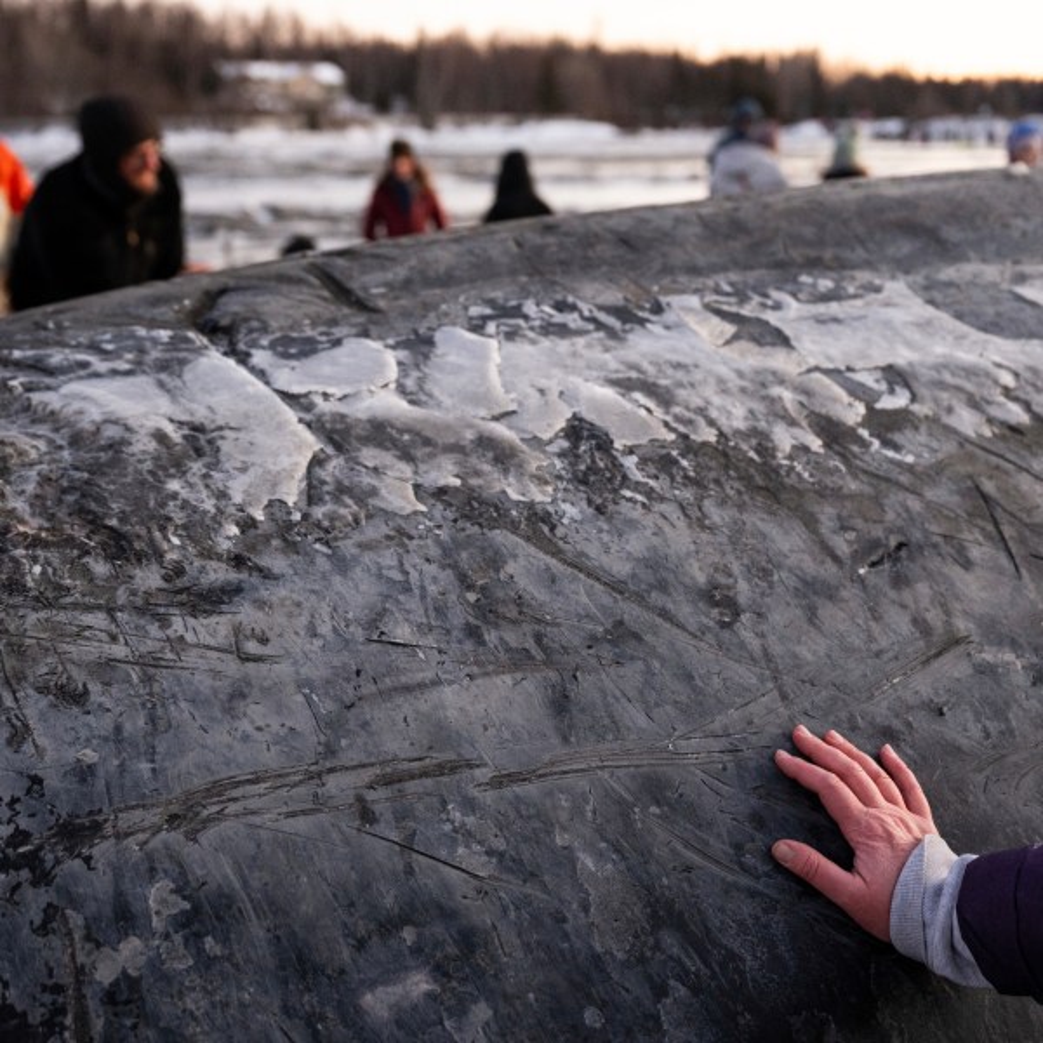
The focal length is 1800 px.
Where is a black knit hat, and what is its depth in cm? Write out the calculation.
Pixel: (113, 129)
Opposite edges: (84, 141), (150, 113)
Span in pixels = sqrt((150 - 84)^2 + (141 - 113)^2) = 72 px
Physical span ≈ 17.9 cm
Distance = focal length * physical span / span in pixels = 1800 * 17.9 / 72 = 447.5 cm
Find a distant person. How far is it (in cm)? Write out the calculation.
Pixel: (101, 212)
Opposite edges: (49, 303), (153, 119)
Span in pixels = sqrt((153 - 49)^2 + (303 - 119)^2) = 211 px
Physical span ≈ 54.2 cm
Distance = focal length * physical span / span in pixels = 1800 * 54.2 / 211 = 462.4 cm
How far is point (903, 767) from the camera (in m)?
2.674
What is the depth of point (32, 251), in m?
4.645
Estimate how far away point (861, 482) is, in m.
3.000
